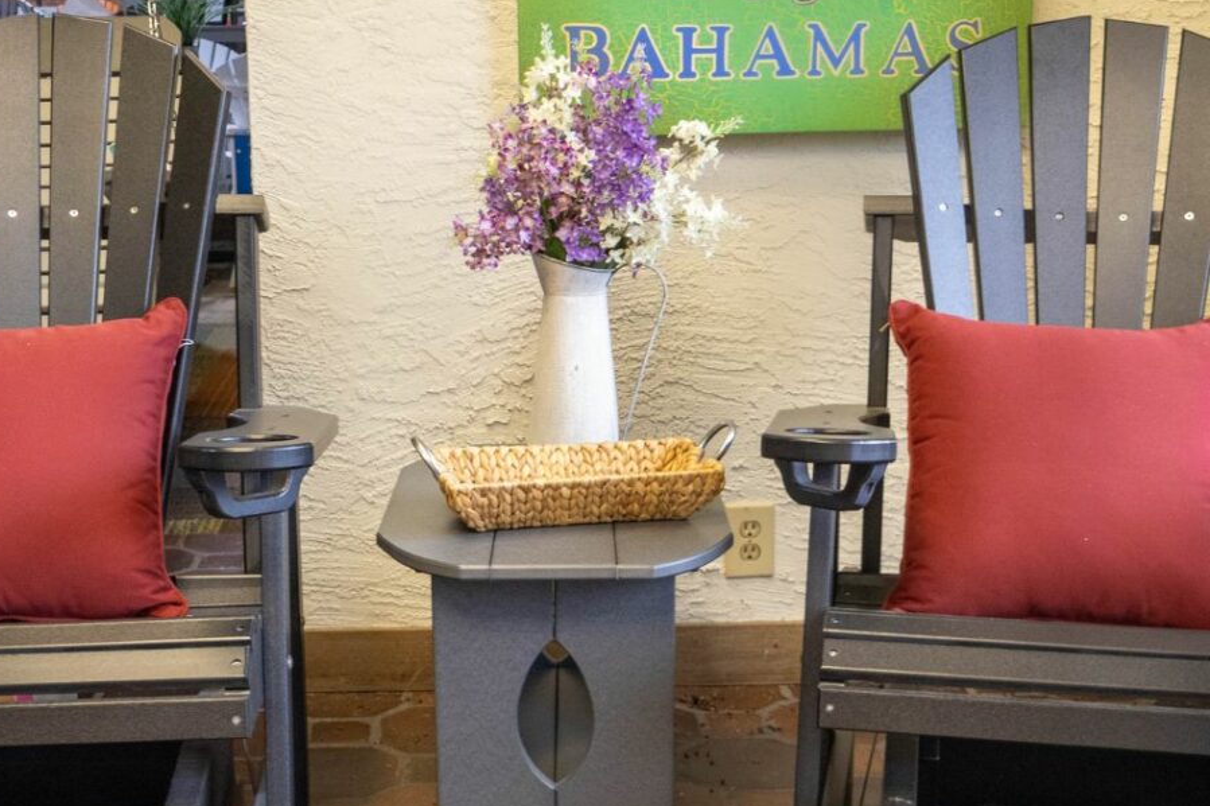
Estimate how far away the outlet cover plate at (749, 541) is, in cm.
263.5
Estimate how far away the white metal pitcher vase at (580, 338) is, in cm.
207.4
